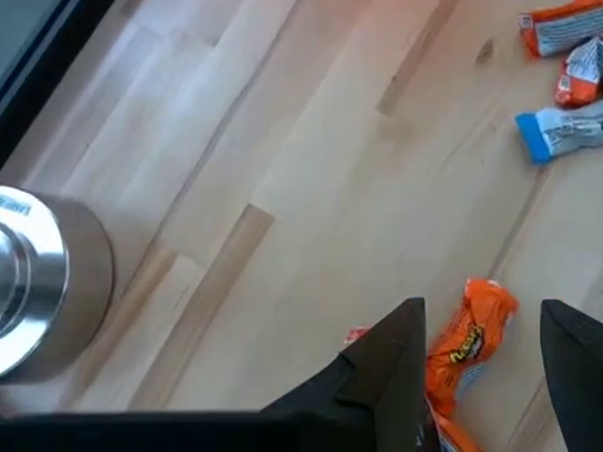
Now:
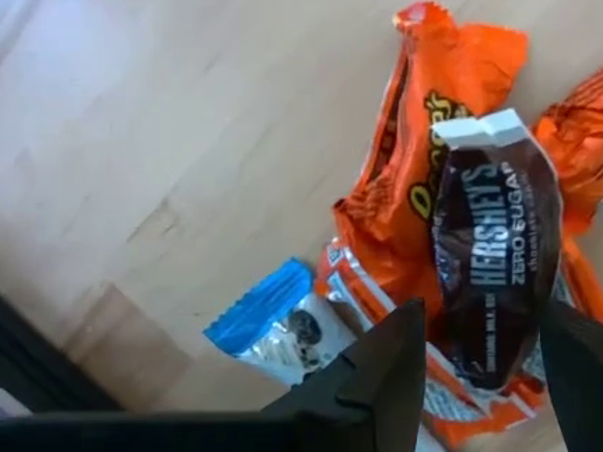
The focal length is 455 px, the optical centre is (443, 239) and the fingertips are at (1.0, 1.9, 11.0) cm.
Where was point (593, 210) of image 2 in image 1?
[453, 401]
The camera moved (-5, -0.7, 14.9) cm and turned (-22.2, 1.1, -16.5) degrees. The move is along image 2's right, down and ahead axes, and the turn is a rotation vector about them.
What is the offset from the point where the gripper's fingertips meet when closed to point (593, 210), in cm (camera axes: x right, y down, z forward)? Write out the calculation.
In image 1: (453, 401)
Lens distortion: small
Corrected for the turn = (453, 401) rotated by (22.2, -1.1, 16.5) degrees = (425, 216)
Disparity in x = 425 - 593 = -168 px
Pixels from centre = 425 - 443 = -18 px
Depth = (focal length × move right - pixels from centre × move ahead) / disparity = (455 × (-5) - (-18) × 14.9) / (-168) = (-2275 - (-268.2)) / (-168) = -2006.8 / (-168) = 11.9 cm
Right of the camera = (x - centre x) × depth / focal length = (593 - 443) × 11.9 / 455 = 3.9 cm
Down from the camera = (y - centre y) × depth / focal length = (210 - 239) × 11.9 / 455 = -0.8 cm
From the fingertips = (right, down, depth) - fingertips = (3.9, -0.8, 11.9) - (1.0, 1.9, 11.0) = (2.9, -2.7, 0.9) cm
Between the fingers? no
